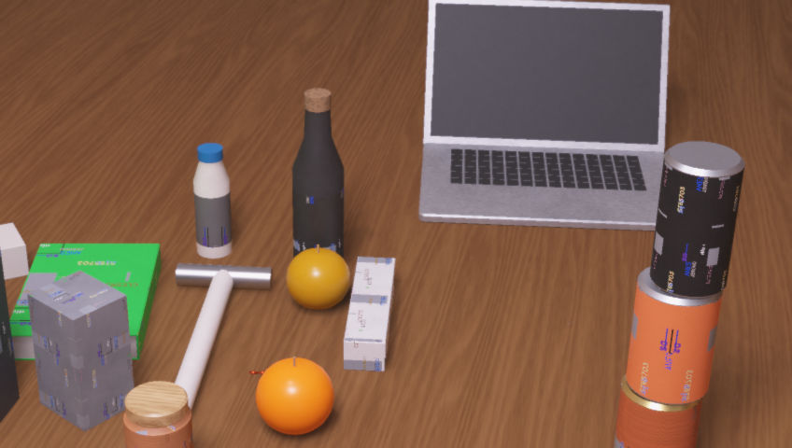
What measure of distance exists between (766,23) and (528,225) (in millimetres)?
964

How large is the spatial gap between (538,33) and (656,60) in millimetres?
172

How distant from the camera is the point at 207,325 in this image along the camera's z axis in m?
1.48

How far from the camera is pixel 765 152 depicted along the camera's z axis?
198.0 centimetres

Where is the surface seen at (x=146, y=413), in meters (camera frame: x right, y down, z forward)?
(-0.219, 0.167, 1.200)

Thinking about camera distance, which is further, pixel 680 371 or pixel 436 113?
pixel 436 113

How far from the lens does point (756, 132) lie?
2046 millimetres

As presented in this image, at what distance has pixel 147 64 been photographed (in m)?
2.24

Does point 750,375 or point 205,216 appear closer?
point 750,375

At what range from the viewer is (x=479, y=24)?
1.96m

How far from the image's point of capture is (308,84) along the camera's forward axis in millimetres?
2179

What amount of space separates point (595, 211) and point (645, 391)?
1.912 feet

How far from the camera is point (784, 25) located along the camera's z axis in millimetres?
2483

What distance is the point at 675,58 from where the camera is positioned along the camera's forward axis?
91.34 inches

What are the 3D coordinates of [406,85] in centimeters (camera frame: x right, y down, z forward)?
(1.7, -22.2, 218.4)

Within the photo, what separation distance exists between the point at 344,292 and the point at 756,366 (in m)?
0.46

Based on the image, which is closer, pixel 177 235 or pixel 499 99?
pixel 177 235
